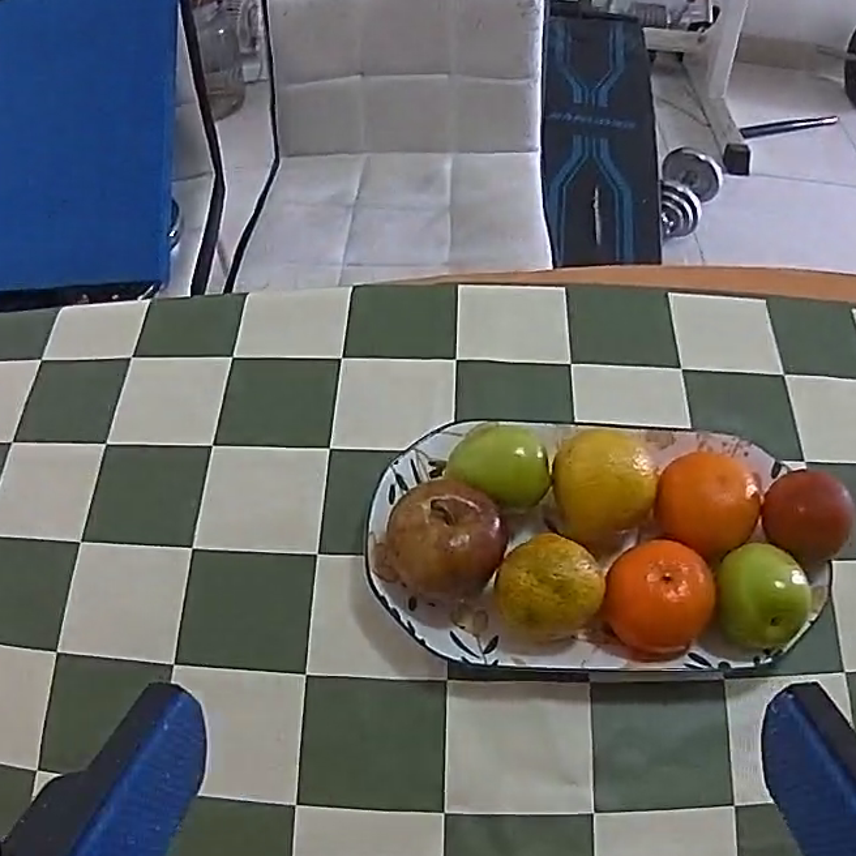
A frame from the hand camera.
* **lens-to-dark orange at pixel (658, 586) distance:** 0.412 meters
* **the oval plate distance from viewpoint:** 0.437 meters
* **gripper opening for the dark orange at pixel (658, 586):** 0.059 meters
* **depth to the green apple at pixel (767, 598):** 0.405 meters
